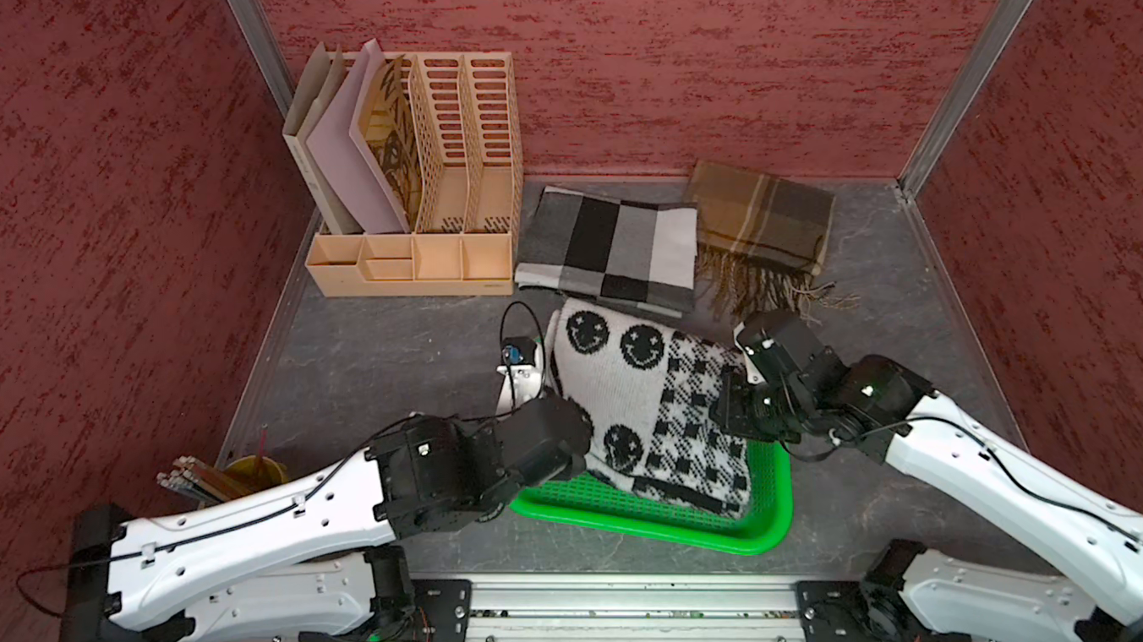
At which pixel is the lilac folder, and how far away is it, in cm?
(357, 184), 99.0 cm
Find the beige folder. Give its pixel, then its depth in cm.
(335, 219), 99.3 cm
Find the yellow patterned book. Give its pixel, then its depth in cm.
(387, 133), 100.9 cm
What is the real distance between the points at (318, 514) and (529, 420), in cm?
17.0
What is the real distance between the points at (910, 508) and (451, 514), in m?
0.676
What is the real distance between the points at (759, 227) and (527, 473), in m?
0.736
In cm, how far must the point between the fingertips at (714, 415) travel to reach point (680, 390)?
5.2
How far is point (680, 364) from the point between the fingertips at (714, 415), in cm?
7.6
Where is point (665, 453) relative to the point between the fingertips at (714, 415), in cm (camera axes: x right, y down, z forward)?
-6.5, 4.2, -1.8
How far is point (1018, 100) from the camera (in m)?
0.972
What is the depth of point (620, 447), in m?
0.773
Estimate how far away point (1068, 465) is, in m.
0.860
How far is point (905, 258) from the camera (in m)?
1.127
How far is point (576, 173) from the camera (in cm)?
126.9
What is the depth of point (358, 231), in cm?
102.0
